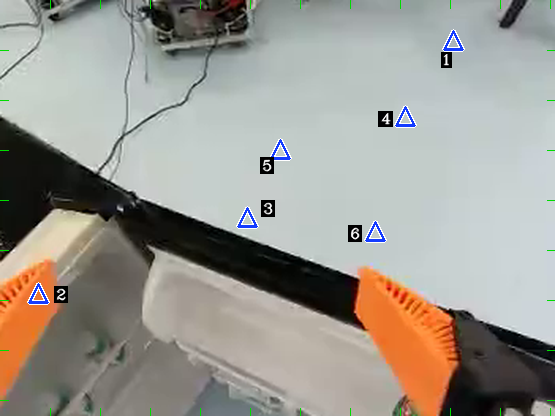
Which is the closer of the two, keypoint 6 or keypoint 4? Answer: keypoint 6
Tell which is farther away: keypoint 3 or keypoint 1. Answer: keypoint 1
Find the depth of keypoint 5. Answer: 4.6 ft
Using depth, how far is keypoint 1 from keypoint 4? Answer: 1.6 ft
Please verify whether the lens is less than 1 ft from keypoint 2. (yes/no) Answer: yes
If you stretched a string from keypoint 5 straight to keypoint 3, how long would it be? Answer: 1.0 ft
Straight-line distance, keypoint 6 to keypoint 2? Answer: 3.8 ft
